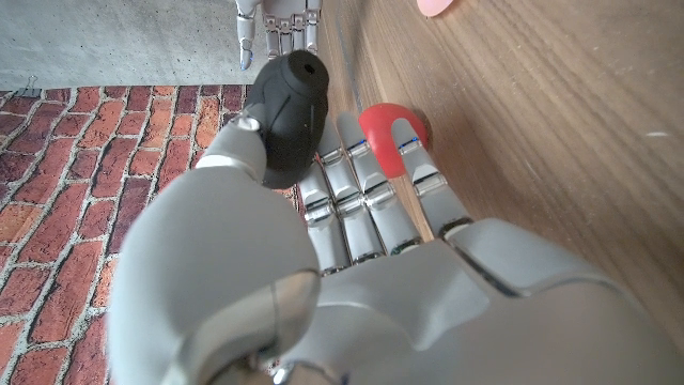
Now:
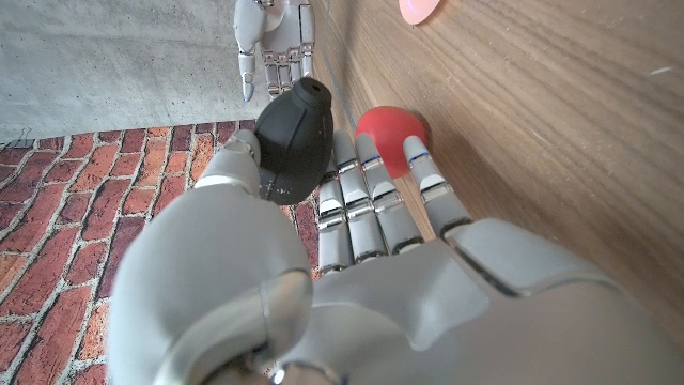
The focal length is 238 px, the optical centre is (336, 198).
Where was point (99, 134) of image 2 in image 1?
[105, 88]
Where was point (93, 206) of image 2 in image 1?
[101, 164]
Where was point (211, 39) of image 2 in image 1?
out of view
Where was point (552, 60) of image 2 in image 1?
[556, 93]
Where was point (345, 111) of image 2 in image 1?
[353, 91]
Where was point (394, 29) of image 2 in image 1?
[409, 14]
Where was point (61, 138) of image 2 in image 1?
[67, 90]
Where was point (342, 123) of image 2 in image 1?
[350, 103]
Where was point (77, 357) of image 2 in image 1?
[92, 304]
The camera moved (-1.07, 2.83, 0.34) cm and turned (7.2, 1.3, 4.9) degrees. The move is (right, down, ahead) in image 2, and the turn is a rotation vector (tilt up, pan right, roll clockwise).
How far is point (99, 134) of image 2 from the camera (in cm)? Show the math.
Match in image 1: (105, 88)
Lens distortion: small, but non-square pixels can throw off triangulation
Estimated depth ~ 74.7 cm
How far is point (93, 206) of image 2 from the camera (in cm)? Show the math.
Match in image 1: (101, 164)
Lens distortion: small
With the camera's turn undone = (101, 164) rotated by (-7.2, -1.3, -4.9) degrees = (90, 214)
Disparity in y = 214 - 206 = 8 px, too small to triangulate
Estimated depth ~ 58.3 cm
